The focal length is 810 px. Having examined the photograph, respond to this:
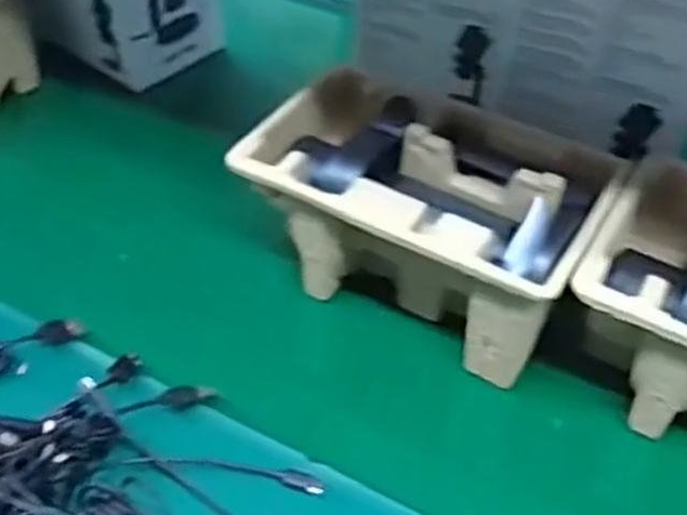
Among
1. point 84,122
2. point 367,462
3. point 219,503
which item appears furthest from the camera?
point 84,122

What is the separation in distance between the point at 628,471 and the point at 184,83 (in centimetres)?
57.0

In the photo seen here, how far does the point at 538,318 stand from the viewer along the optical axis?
48.0cm

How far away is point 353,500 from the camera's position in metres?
0.46

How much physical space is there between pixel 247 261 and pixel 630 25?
0.60m

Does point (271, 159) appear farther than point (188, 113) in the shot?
No

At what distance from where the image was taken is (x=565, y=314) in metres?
0.55

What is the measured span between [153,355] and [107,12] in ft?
1.59

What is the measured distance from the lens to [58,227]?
34.91 inches

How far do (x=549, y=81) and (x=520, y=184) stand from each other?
0.476 ft

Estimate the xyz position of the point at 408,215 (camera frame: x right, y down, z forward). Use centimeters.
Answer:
(3.9, -2.5, 48.3)

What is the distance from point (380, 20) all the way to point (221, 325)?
20.01 inches

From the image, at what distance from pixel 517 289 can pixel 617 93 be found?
244mm

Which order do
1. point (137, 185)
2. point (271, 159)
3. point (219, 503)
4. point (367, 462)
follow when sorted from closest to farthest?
point (219, 503) → point (271, 159) → point (367, 462) → point (137, 185)

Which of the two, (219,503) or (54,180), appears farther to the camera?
(54,180)

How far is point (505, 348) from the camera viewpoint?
0.50m

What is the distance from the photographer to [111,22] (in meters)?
0.71

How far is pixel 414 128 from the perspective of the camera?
0.55m

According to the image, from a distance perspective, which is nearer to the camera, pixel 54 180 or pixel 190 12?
pixel 190 12

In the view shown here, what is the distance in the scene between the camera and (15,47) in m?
0.71

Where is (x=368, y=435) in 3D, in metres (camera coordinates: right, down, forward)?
(0.018, 0.128, 0.590)

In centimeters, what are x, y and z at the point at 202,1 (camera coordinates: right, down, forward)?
(-13.6, -24.8, 76.6)

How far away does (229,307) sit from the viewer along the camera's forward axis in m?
1.07
